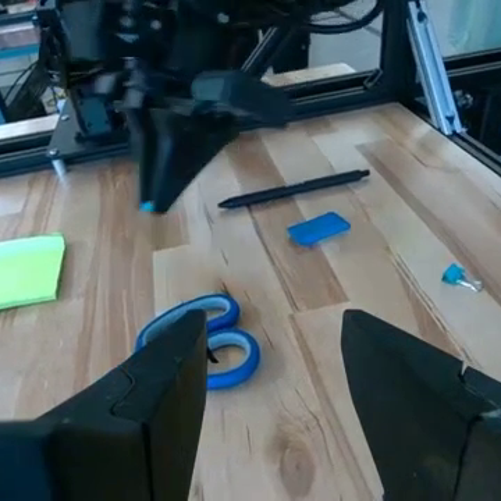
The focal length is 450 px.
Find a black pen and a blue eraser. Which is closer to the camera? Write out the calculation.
Black pen: pixel (274, 194), depth ≈ 41.8 cm
Blue eraser: pixel (327, 224), depth ≈ 37.6 cm
Depths: 37.6 < 41.8
Closer: blue eraser
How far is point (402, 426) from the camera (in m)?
0.08
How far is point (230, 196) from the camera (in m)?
0.43
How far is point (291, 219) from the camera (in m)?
0.39
